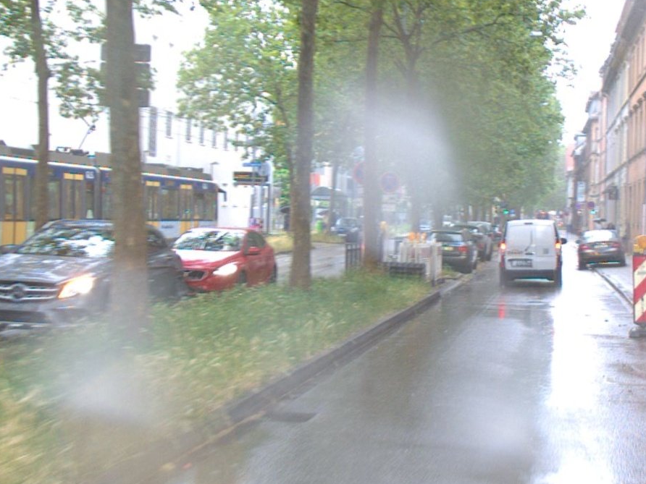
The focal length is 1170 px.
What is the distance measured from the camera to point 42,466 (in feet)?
20.8

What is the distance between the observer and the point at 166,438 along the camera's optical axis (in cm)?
790

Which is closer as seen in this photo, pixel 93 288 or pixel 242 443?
pixel 242 443

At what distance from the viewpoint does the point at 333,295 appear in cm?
1932

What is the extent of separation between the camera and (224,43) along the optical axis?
173 feet

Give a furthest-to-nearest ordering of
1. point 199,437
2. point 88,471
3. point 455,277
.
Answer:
point 455,277 → point 199,437 → point 88,471

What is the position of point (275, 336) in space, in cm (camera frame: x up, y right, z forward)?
(-94, -49, 1230)

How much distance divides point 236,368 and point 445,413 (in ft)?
6.14

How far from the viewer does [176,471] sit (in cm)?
767

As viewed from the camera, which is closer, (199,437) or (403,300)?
(199,437)

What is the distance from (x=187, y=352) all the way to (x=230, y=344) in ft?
3.01

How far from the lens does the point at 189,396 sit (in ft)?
29.3

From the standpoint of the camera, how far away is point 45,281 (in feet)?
48.5

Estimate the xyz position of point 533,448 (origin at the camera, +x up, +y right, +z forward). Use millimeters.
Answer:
(-1424, 1515, 8377)

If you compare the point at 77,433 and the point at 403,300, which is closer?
the point at 77,433

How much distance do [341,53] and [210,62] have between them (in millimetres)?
16020

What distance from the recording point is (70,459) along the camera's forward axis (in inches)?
260

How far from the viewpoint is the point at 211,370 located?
10074mm

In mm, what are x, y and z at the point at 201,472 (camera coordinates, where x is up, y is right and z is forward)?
(-1525, -835, 8235)

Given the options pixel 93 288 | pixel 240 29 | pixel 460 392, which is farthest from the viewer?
pixel 240 29

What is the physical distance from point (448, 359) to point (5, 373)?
18.9ft

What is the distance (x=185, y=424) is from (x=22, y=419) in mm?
1403

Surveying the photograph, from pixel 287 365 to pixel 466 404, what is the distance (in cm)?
228
